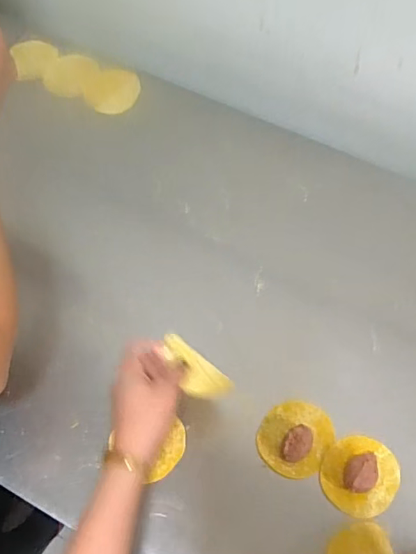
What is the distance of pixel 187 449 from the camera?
0.516 m

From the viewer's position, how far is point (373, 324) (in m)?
0.611

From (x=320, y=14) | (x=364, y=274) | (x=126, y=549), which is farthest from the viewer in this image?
(x=320, y=14)

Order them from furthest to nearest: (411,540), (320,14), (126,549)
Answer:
1. (320,14)
2. (411,540)
3. (126,549)

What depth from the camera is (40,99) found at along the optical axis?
2.570 ft

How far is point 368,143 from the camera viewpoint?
2.467 feet

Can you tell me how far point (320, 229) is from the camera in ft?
2.212

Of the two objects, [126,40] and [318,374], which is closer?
[318,374]

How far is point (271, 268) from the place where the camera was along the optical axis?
2.117 ft

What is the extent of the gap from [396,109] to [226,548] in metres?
0.588

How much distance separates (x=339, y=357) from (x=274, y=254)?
5.98 inches

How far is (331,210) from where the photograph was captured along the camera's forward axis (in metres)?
0.685

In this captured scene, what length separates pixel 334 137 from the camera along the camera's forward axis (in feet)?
2.515

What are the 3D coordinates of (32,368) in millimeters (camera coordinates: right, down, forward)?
(-203, 106, 554)

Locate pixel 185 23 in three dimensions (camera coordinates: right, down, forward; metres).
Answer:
(-0.038, -0.360, 0.819)

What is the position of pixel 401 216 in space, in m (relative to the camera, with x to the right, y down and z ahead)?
(0.240, -0.068, 0.675)

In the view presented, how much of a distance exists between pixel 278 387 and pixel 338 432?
3.26 inches

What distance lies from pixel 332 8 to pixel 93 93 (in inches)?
13.27

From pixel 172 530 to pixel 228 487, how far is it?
74 millimetres

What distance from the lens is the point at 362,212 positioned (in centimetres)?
68.0

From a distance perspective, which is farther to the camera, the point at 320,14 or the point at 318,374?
the point at 320,14

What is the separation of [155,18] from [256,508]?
0.729m

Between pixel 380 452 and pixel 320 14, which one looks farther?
pixel 320 14
